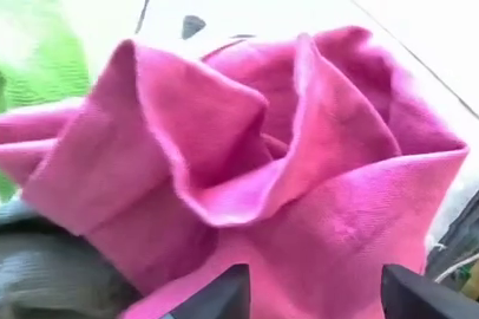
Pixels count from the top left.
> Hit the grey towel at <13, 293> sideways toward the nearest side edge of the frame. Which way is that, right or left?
left
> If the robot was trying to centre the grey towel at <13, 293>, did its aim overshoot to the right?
yes
